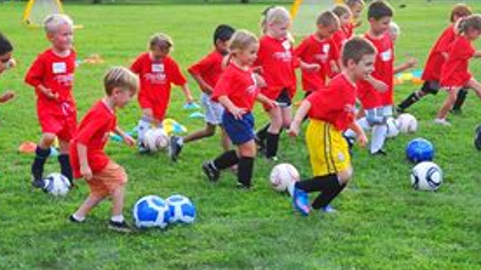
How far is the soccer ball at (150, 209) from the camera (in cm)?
668.8
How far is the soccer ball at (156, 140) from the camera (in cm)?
957.0
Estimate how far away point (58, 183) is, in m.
7.816
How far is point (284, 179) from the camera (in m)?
7.914
